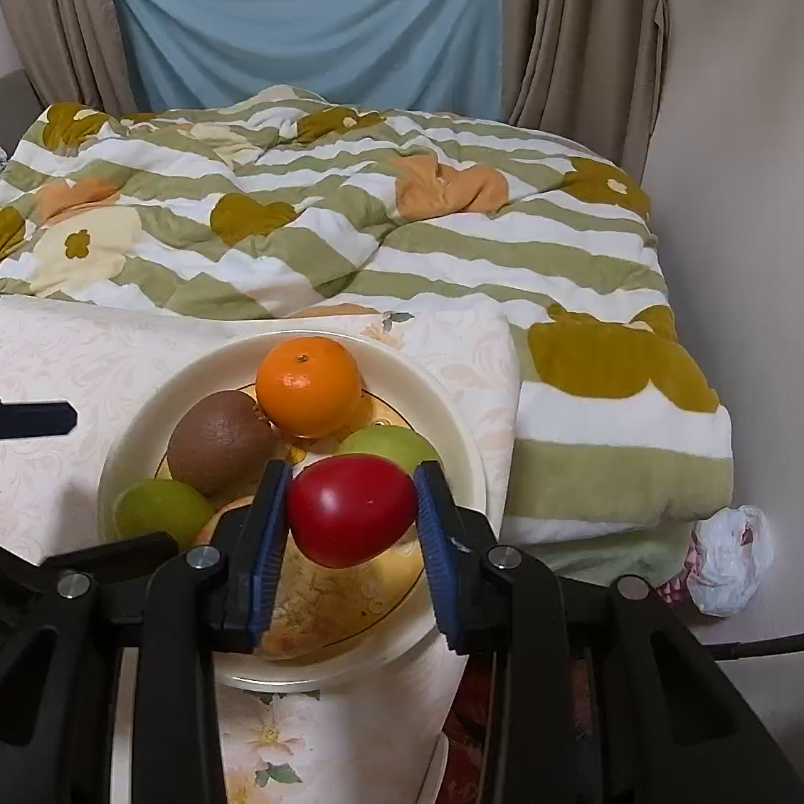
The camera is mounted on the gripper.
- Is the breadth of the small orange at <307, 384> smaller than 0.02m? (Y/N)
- N
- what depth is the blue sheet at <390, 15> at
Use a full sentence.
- The range from the camera to the blue sheet is 1.005m.
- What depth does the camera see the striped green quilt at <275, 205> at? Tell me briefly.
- The depth of the striped green quilt is 0.724m.
